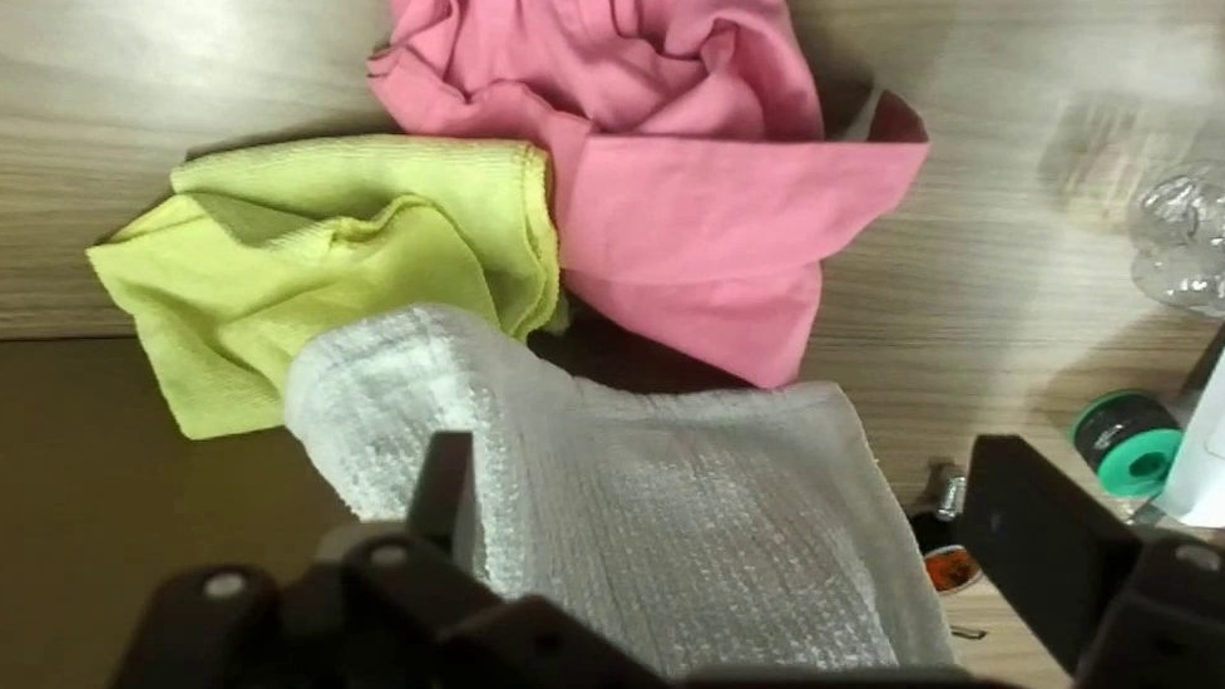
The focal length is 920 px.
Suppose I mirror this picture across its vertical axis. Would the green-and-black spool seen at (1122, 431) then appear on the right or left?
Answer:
left
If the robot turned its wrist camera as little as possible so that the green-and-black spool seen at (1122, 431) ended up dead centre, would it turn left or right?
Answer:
right
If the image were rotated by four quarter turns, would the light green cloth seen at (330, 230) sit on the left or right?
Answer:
left
